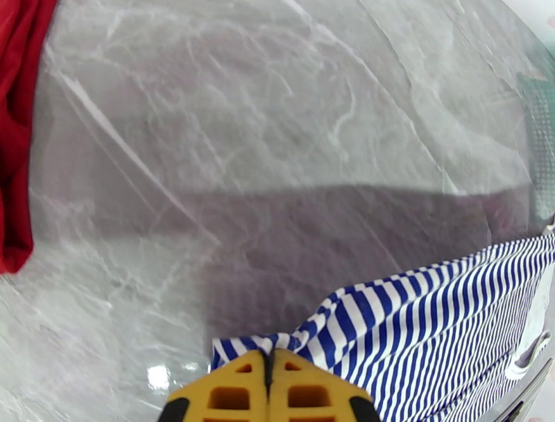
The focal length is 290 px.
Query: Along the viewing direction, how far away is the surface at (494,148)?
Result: 193 millimetres
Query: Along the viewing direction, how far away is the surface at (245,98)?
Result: 139 millimetres
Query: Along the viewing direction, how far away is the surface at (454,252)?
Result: 186 millimetres
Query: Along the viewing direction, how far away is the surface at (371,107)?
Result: 157 millimetres
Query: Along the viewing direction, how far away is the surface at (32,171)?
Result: 112 millimetres
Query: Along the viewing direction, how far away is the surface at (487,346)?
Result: 218 millimetres
